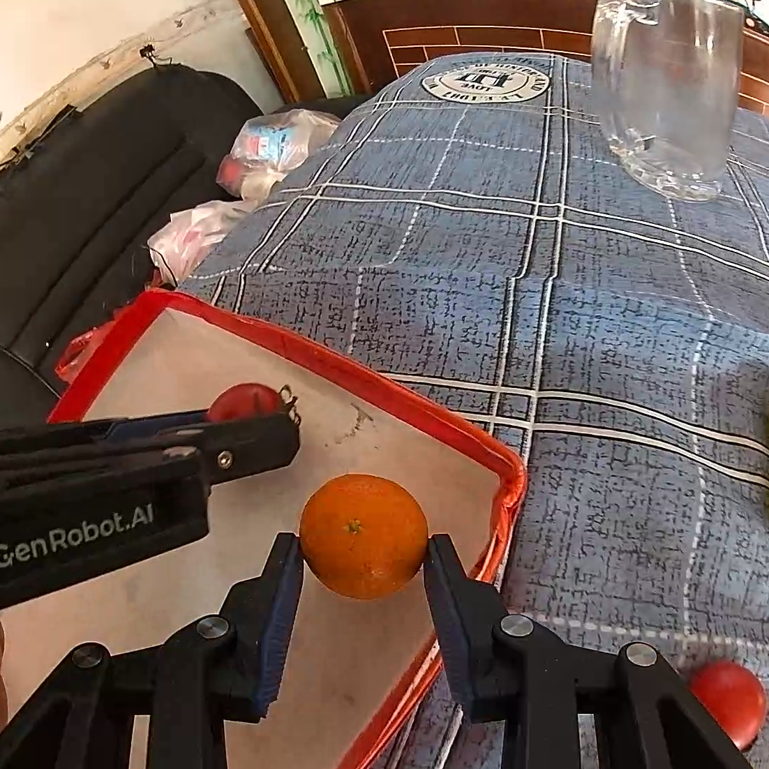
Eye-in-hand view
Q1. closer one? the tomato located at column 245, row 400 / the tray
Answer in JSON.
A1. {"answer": "tray"}

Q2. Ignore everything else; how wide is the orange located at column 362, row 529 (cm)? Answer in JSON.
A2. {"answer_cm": 3.4}

